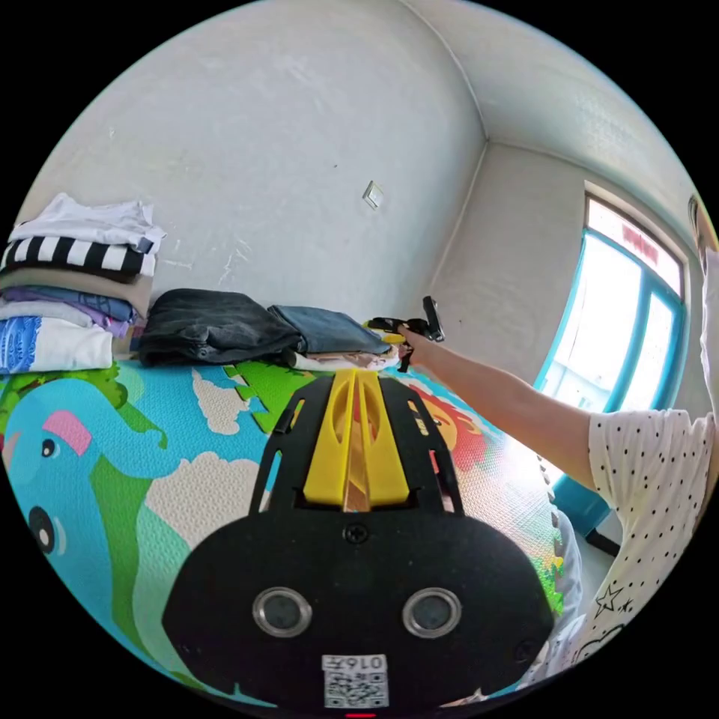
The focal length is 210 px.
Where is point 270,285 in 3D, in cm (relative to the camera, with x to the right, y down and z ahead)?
(-36.8, -31.6, 74.7)

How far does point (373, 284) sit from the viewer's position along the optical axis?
1.197 meters

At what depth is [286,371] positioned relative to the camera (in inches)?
19.92

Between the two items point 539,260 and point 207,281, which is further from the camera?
point 539,260

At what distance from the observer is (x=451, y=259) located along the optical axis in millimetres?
1716

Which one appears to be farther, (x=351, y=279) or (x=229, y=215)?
(x=351, y=279)

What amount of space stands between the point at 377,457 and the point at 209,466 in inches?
8.89

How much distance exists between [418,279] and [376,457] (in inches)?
67.27

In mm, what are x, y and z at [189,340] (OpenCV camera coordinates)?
(-298, -44, 286)

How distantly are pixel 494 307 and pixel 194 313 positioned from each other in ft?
6.375

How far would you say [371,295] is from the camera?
48.42 inches

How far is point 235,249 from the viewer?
57.6cm

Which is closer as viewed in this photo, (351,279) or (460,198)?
(351,279)

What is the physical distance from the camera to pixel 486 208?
1.449 m

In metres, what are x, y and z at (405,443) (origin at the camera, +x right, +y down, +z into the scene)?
(0.016, 0.030, 0.076)

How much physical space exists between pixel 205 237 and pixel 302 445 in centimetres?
76.6

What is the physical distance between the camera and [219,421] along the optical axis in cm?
26.0

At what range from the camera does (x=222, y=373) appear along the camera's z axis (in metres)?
0.373

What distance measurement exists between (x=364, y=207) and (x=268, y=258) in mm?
552

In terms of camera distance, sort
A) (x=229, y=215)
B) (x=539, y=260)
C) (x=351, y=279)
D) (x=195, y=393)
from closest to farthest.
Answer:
(x=195, y=393)
(x=229, y=215)
(x=351, y=279)
(x=539, y=260)

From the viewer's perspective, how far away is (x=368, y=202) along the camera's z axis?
2.840 ft

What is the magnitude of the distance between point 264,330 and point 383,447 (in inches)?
19.38

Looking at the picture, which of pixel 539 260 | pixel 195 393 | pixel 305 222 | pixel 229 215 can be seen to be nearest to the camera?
pixel 195 393
